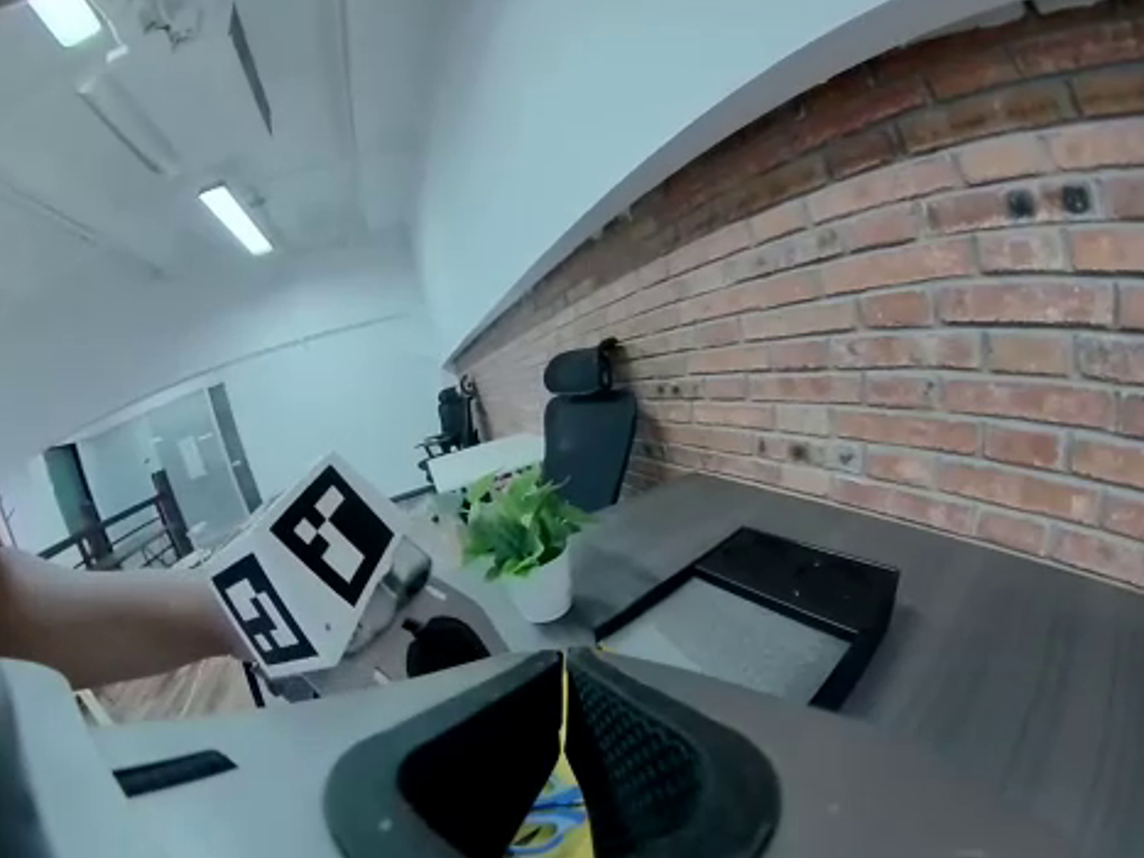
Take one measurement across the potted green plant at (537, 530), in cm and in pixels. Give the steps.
Actual size ≈ 13.9 cm
Edges: (489, 579), (567, 501)
Apparent size = sqrt((567 - 489)^2 + (579 - 501)^2) = 110 px
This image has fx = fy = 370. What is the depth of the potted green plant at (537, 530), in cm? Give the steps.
Depth = focal length * actual size / apparent size = 370 * 13.9 / 110 = 46.8 cm
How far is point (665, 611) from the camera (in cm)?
36.1
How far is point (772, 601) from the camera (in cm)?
31.4
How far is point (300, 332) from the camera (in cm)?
305.2
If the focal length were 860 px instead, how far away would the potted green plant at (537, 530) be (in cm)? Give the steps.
Depth = focal length * actual size / apparent size = 860 * 13.9 / 110 = 108.7 cm
